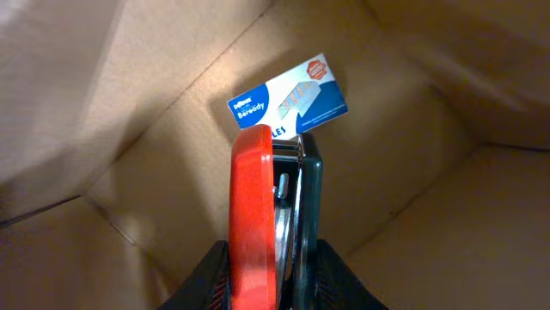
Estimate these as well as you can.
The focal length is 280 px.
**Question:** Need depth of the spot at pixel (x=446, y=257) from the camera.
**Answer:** 115 millimeters

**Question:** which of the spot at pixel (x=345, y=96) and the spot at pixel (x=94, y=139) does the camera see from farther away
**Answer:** the spot at pixel (x=345, y=96)

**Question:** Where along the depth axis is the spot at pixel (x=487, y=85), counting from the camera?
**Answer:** 124 millimeters

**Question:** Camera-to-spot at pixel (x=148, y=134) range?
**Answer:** 156 millimeters

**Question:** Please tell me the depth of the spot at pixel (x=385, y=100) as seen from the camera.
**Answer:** 149 millimeters

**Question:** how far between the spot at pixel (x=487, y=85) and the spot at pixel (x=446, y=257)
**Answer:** 78 millimeters

